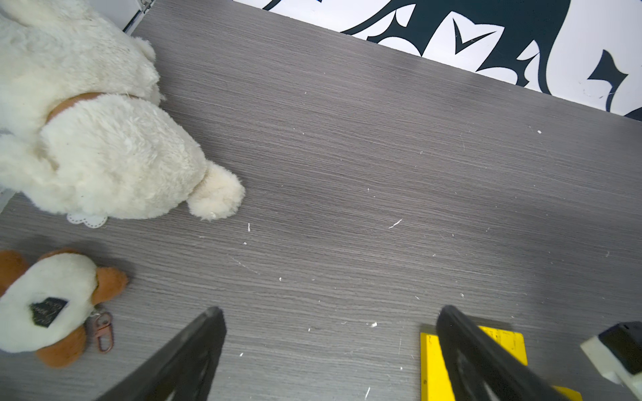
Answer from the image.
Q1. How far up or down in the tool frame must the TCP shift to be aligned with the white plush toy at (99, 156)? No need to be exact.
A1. Up: 3 centimetres

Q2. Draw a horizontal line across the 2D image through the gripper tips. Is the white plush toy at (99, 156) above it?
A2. Yes

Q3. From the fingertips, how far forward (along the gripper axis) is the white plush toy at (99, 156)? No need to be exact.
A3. About 10 centimetres

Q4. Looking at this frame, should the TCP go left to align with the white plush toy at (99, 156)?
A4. Yes

